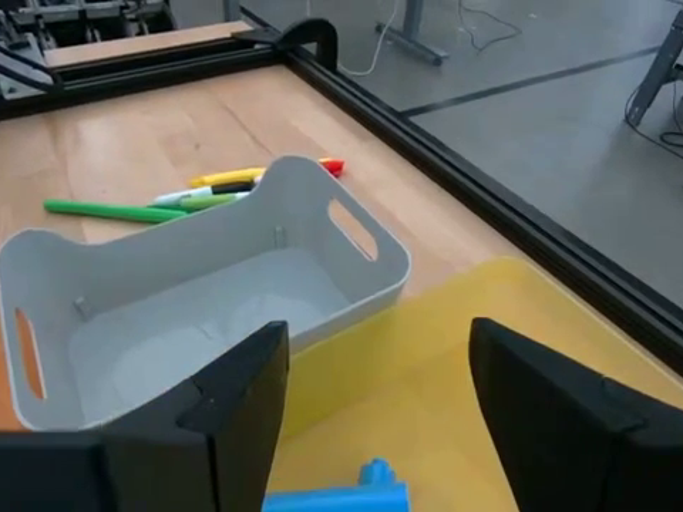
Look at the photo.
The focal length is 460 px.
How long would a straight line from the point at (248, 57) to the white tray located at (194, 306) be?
41 cm
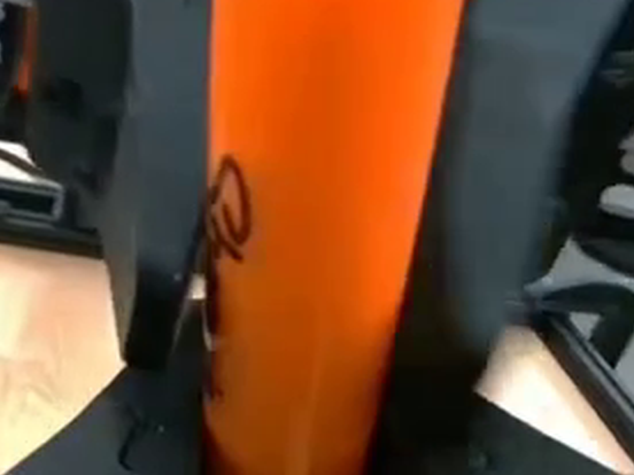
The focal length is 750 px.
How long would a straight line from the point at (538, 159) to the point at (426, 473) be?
4 cm
